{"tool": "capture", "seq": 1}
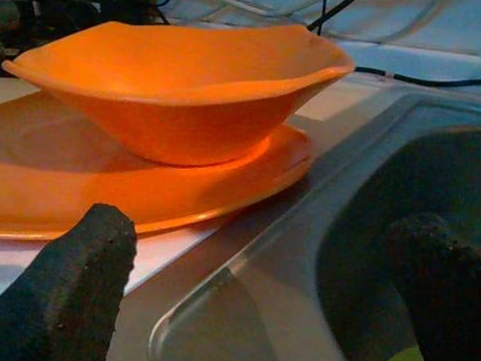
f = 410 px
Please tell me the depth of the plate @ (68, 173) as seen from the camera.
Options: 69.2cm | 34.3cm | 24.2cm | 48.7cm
24.2cm
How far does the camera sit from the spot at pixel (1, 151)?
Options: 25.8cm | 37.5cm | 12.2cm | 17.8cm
25.8cm
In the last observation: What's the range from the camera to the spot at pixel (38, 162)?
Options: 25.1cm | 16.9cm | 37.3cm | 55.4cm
25.1cm
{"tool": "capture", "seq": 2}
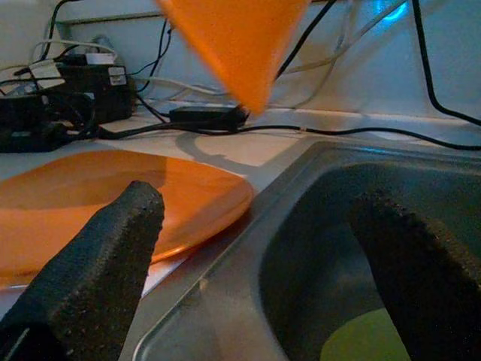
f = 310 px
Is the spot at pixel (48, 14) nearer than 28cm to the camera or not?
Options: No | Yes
No
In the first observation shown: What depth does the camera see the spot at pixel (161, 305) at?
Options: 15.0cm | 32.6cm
15.0cm
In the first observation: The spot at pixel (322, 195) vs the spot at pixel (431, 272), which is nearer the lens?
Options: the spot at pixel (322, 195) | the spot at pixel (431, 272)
the spot at pixel (431, 272)
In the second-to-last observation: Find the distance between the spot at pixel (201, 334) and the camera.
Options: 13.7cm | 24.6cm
13.7cm
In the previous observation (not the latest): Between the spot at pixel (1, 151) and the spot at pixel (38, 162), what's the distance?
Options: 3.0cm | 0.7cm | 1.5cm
3.0cm
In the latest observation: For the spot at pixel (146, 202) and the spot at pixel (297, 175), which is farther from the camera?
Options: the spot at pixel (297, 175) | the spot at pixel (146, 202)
the spot at pixel (297, 175)
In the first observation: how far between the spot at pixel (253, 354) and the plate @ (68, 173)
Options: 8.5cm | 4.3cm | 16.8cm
16.8cm
